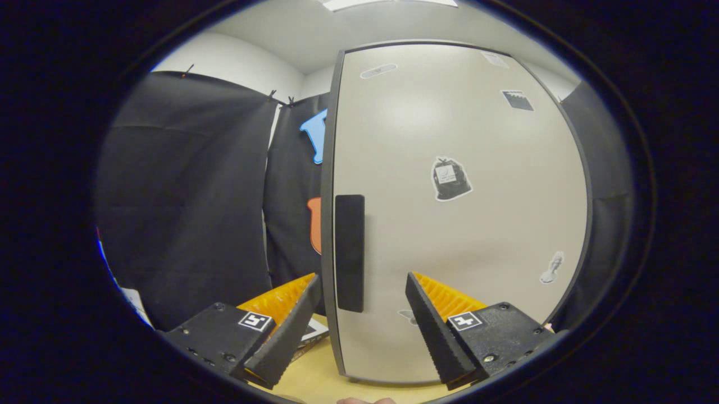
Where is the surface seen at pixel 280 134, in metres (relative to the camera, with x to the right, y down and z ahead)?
(-0.332, -0.334, 0.636)

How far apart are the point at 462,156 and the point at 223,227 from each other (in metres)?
0.657

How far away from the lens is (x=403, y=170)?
0.168 metres

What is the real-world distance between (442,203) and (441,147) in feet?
0.207

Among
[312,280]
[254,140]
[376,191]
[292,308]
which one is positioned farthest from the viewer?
[254,140]

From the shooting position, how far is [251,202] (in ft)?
1.830

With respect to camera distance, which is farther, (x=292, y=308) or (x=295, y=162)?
(x=295, y=162)

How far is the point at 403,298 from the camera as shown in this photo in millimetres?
160

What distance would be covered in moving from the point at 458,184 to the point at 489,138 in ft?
0.227

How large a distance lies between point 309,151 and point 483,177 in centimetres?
57.3

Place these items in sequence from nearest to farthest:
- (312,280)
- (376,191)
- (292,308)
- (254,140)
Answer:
(292,308), (312,280), (376,191), (254,140)

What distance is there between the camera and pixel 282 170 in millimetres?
589

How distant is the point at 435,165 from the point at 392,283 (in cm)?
13.8

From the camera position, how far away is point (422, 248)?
15.8 cm

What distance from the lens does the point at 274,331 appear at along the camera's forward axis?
60mm

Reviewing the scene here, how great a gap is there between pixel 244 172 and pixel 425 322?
0.679 metres

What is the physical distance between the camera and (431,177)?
6.22 inches

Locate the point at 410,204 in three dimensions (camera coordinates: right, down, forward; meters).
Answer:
(0.047, -0.002, 0.164)

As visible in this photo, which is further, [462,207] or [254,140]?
[254,140]

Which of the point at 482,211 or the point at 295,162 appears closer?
the point at 482,211

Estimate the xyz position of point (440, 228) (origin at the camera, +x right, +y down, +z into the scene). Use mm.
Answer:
(74, 24, 153)

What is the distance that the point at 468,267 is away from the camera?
13.9 cm

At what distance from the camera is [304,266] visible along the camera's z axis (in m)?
0.536
